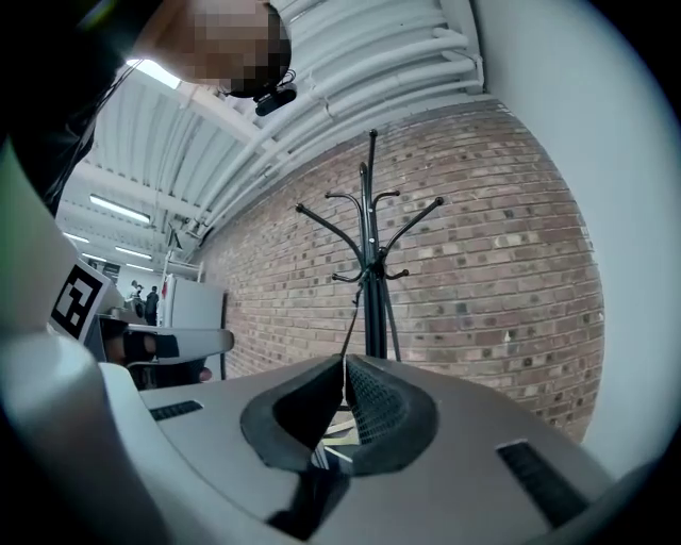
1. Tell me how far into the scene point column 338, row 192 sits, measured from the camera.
95.5 cm.
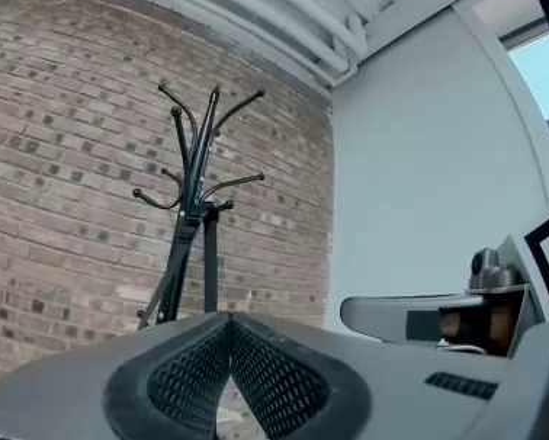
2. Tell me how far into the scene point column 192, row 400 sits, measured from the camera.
6.8 cm.
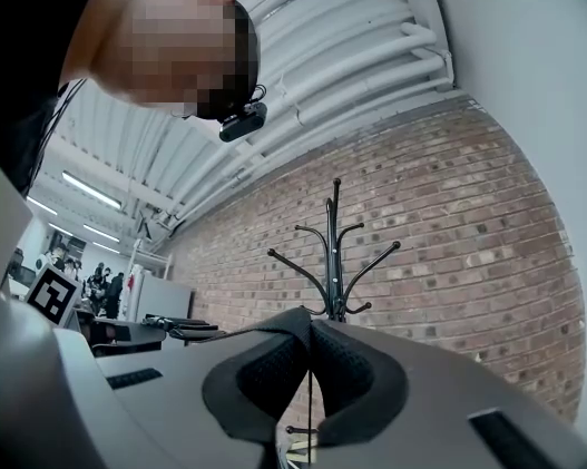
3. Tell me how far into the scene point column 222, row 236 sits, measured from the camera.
164.6 cm.
